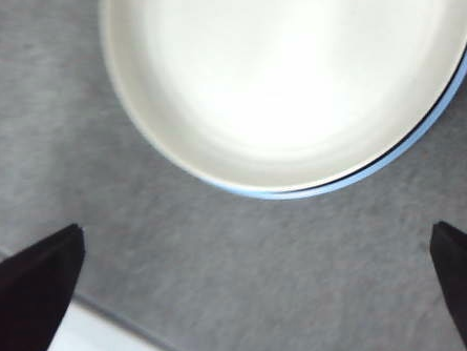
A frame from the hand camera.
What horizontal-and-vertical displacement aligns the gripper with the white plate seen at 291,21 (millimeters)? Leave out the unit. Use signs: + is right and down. (19, -29)
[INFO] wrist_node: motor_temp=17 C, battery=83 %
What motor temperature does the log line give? The motor temperature is 17 C.
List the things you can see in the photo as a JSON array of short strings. ["round white dish with a blue outside", "grey surface", "two dark gripper fingers", "white area in the bottom left corner"]
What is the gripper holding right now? Nothing
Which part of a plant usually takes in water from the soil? The roots
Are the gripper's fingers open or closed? Open
